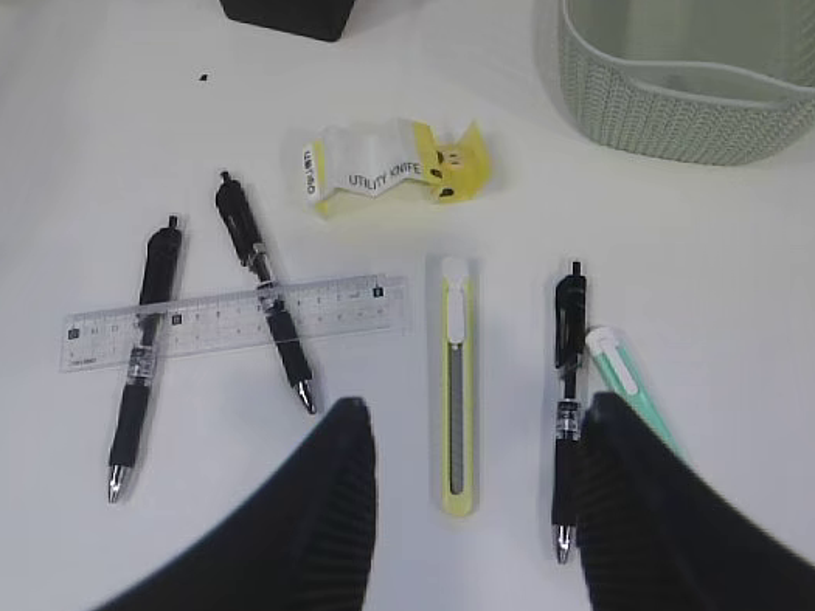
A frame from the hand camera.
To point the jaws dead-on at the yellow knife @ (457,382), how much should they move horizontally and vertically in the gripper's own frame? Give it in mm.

4 mm left and 135 mm down

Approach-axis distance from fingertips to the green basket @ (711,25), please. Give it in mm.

about 384 mm

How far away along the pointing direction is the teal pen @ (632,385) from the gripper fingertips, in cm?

about 20.5 cm

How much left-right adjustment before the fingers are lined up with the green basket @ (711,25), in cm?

15.5 cm right

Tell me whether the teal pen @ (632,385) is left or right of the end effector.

right

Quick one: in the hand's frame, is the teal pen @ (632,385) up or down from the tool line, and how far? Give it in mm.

134 mm down

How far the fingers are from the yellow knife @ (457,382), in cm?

about 25.2 cm

